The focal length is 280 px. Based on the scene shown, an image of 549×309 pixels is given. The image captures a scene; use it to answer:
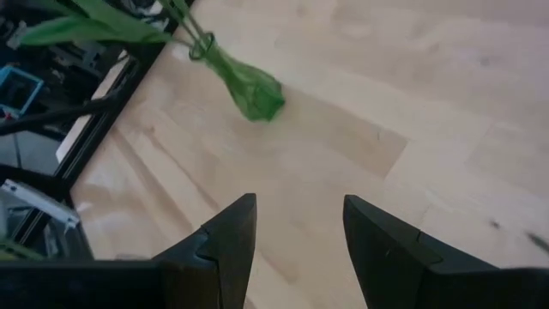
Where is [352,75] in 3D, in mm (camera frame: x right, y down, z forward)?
(94, -98, 335)

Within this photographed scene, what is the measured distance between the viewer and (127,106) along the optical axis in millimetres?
613

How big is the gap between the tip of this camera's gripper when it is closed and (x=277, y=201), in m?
0.224

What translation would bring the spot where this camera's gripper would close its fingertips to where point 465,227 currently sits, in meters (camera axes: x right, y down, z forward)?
(0.148, 0.040, 0.118)

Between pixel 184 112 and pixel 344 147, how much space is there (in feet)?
1.009

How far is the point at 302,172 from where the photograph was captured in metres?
0.326

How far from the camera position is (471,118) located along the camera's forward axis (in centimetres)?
25.2

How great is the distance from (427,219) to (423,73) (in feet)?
0.498

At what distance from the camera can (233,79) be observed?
318mm

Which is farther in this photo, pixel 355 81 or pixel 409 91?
pixel 355 81

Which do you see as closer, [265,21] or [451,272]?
[451,272]

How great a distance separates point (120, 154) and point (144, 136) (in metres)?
0.074

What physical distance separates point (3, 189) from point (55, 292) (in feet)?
2.448

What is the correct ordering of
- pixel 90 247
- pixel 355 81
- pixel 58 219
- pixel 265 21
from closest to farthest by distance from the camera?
pixel 355 81 → pixel 265 21 → pixel 90 247 → pixel 58 219

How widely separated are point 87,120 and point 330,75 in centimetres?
58.3

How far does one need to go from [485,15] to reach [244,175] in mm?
317

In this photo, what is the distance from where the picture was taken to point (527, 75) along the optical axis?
24.0 centimetres

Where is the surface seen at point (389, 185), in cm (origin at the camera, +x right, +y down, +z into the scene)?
(11.1, 2.9, 26.9)

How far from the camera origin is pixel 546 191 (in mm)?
209

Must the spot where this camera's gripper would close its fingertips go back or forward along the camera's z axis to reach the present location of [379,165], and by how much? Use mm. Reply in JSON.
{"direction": "forward", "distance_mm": 172}

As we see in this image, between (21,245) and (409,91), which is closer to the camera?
(409,91)

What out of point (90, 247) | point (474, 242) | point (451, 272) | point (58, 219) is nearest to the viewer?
point (451, 272)

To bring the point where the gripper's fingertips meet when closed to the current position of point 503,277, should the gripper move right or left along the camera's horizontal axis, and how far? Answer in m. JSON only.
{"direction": "right", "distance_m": 0.023}

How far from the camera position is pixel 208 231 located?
0.234ft

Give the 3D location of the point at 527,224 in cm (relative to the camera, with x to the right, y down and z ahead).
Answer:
(19.2, 5.2, 20.8)

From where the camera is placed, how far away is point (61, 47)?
216.4 centimetres

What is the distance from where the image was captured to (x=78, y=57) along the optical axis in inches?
89.04
